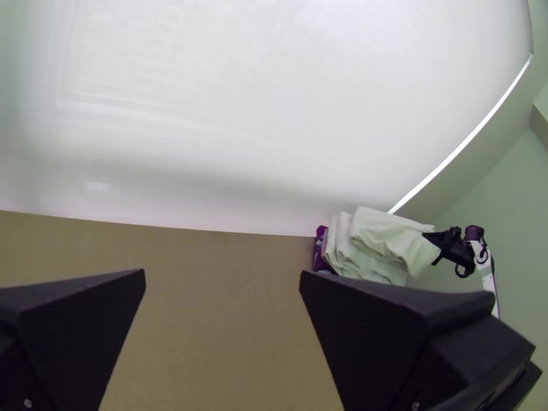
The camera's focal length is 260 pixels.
- measured depth of the spot at <52, 328>: 3.9 cm.
- the spot at <36, 345> depth (from camera): 3.2 cm.
- the spot at <396, 227> distance from viewpoint: 71.1 cm.
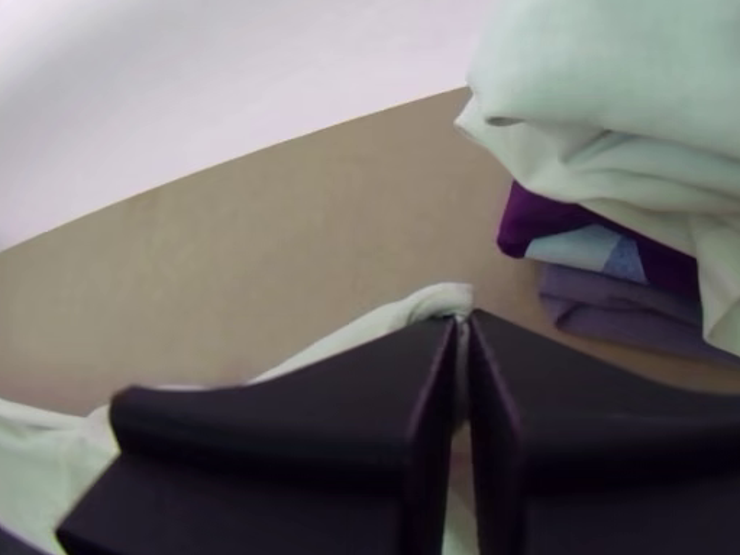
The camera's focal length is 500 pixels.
- measured depth of the spot at <495, 123>: 12.3 cm.
- the spot at <646, 357> depth (from camera): 19.0 cm.
- the spot at <564, 213> distance from viewpoint: 19.4 cm.
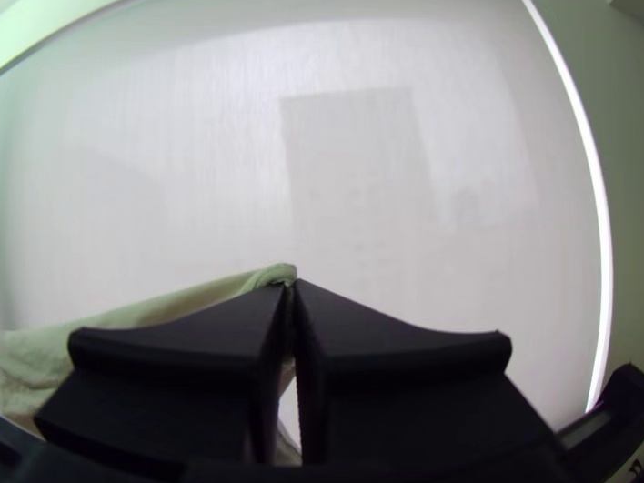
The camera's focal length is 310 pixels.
- measured depth of the spot at <424, 361>: 4.1 cm.
- the spot at <79, 412> depth (from camera): 2.8 cm.
- the spot at <334, 242> distance from viewpoint: 47.3 cm.
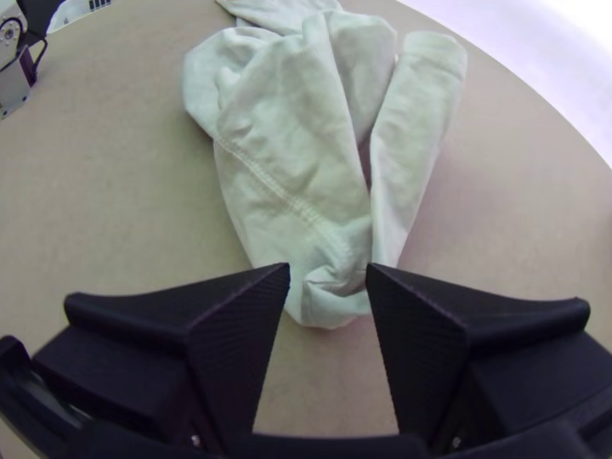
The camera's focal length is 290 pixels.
- measured depth of the spot at <122, 337>: 4.1 cm.
- the spot at <351, 141> depth (from camera): 11.9 cm.
- the spot at <212, 95> distance from viewpoint: 17.4 cm.
